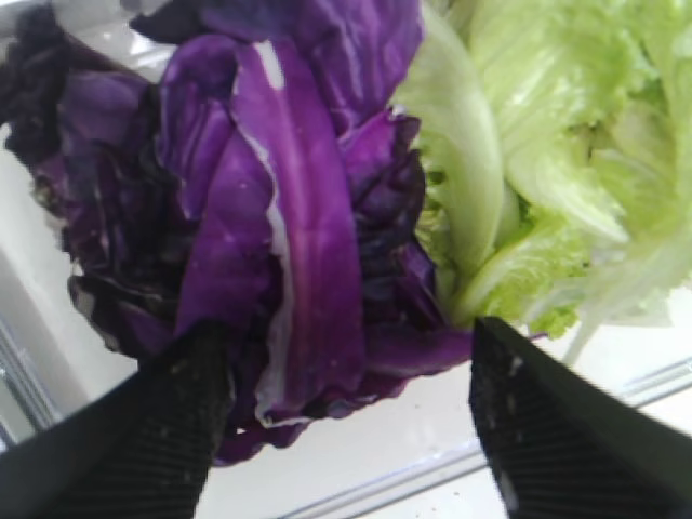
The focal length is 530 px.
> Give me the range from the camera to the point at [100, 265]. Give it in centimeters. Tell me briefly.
The camera is separated from the point at [100, 265] by 12.4 centimeters.
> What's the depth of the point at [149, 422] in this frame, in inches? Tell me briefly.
From the lens, the point at [149, 422] is about 3.0 inches away.
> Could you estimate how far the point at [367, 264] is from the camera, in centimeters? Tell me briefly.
Looking through the camera, the point at [367, 264] is about 13.0 centimeters away.
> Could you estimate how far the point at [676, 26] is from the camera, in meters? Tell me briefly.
The range from the camera to the point at [676, 26] is 0.112 meters.
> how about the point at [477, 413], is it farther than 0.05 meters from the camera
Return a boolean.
true
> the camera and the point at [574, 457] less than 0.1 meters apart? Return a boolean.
true
